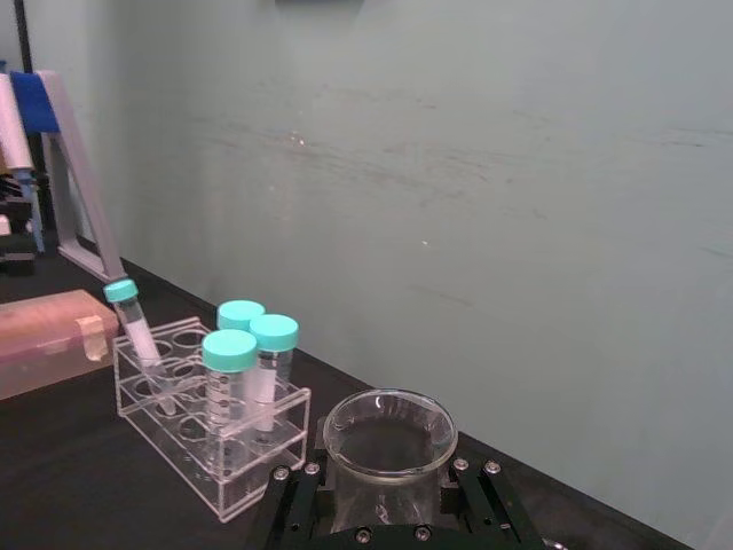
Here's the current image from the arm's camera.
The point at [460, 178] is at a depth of 751 mm.
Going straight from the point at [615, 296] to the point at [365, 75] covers 559 mm.
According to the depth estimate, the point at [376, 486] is 127 mm from the camera.
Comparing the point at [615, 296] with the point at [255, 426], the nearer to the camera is the point at [255, 426].
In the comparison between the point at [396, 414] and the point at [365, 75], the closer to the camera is the point at [396, 414].
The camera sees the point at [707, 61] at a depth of 530 mm.
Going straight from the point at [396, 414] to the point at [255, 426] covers 192 mm.
